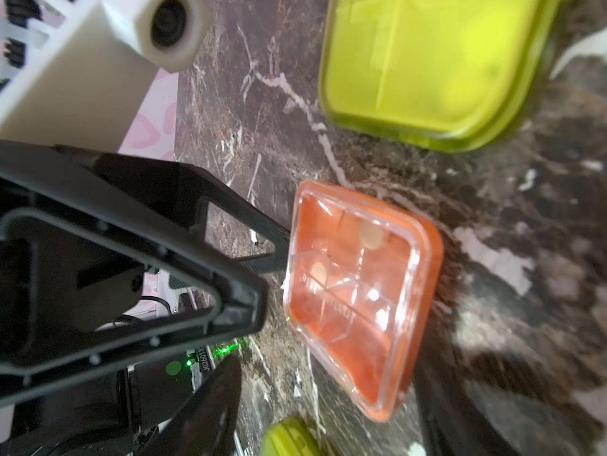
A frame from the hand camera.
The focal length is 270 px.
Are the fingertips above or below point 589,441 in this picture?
above
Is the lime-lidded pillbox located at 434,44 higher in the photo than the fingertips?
yes
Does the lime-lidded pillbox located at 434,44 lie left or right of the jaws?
right
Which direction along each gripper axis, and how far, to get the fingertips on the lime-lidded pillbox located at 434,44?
2.6 cm to the right, then 9.3 cm up, then 1.5 cm forward
